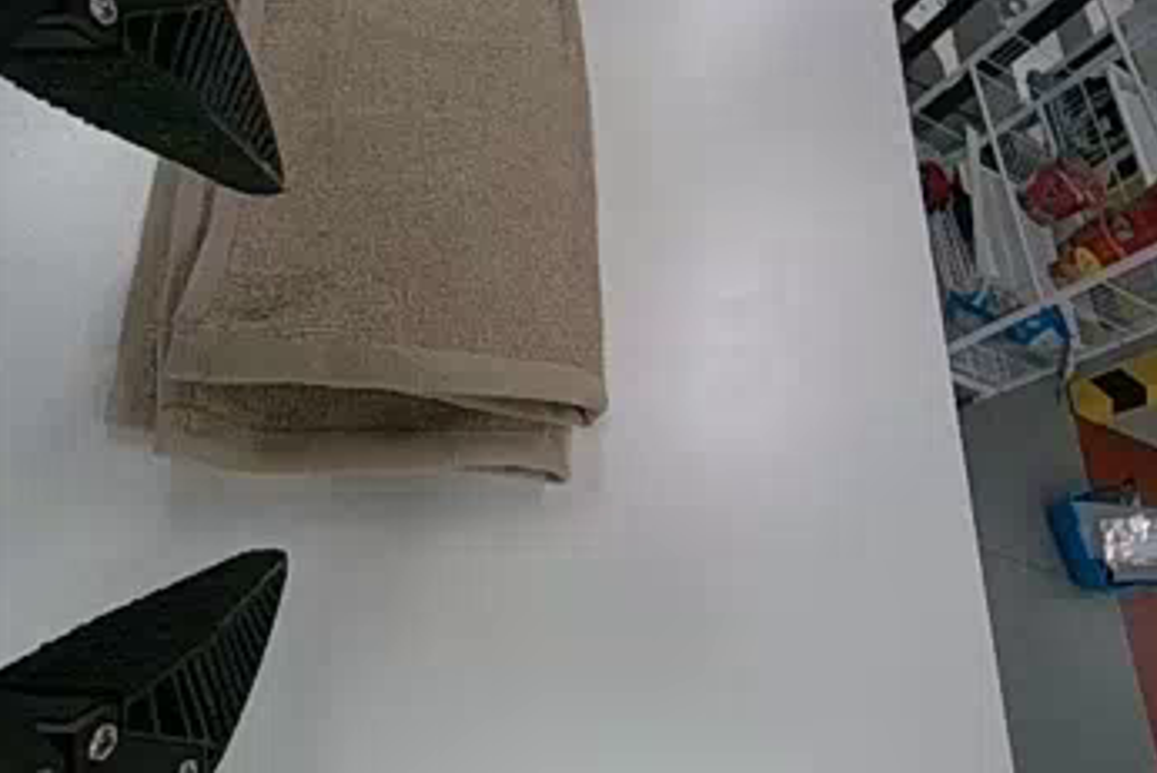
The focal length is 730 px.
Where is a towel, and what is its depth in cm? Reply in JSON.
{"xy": [362, 329], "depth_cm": 25.7}
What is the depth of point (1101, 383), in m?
1.982
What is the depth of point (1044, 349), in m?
1.491
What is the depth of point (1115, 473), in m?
2.005
